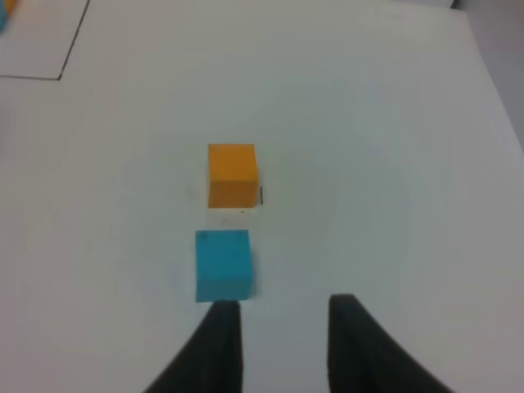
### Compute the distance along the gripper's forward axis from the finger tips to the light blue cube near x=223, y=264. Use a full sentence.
Measured along the approach axis, the fingertips are short of the light blue cube near x=223, y=264 by 8.6 inches.

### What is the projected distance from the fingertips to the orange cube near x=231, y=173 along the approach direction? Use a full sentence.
Depth-wise, along the approach, the orange cube near x=231, y=173 lies in front of the fingers by 11.3 inches.

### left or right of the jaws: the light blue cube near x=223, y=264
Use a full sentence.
In this image, the light blue cube near x=223, y=264 sits on the gripper's left.

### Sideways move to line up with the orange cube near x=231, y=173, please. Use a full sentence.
The lateral shift required before the jaws line up with the orange cube near x=231, y=173 is 0.8 inches left.

